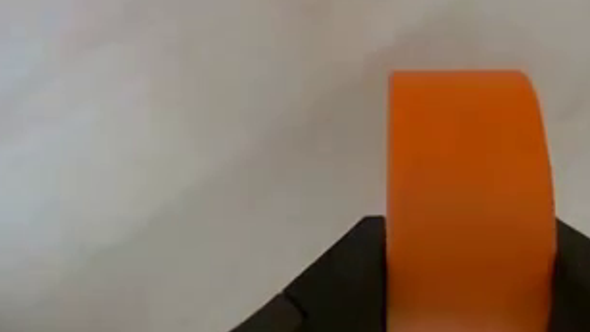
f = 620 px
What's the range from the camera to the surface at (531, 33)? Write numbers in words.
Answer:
seventeen centimetres
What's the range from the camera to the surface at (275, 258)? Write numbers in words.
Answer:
nineteen centimetres
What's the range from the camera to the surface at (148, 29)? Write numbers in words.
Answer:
seventeen centimetres
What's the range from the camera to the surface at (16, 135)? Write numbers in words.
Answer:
eighteen centimetres
